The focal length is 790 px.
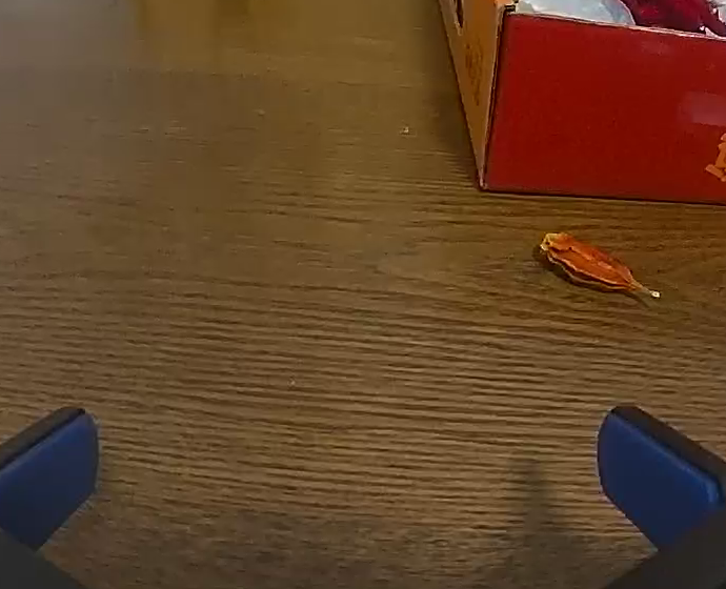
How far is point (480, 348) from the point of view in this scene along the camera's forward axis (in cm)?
22.8

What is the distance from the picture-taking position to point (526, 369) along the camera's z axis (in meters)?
0.223

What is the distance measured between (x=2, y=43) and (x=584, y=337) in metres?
0.333

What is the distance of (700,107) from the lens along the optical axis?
25.6 cm

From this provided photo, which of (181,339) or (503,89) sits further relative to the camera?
(503,89)

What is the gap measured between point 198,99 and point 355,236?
0.117m

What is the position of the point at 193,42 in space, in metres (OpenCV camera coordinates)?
(-0.087, -0.128, 0.380)

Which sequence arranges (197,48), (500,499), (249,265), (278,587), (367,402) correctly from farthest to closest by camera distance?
(197,48), (249,265), (367,402), (500,499), (278,587)

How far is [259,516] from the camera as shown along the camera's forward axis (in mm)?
183

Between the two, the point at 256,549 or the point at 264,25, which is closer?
the point at 256,549

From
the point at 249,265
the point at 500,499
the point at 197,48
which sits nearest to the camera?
the point at 500,499

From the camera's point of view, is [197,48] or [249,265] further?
[197,48]

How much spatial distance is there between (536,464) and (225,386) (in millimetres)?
86

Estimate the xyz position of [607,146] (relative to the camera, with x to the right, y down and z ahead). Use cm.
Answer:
(8.8, -5.2, 27.0)

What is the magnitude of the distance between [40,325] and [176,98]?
147 millimetres

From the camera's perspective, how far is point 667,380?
0.723ft

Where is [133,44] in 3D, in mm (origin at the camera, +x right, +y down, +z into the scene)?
(-118, -127, 377)

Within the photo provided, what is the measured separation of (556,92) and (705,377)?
4.22 inches

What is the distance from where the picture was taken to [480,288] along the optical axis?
9.77 inches

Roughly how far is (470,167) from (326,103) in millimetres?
76

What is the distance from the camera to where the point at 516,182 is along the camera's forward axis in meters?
0.283

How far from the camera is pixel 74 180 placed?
0.283 m

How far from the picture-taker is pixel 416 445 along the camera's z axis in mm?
201
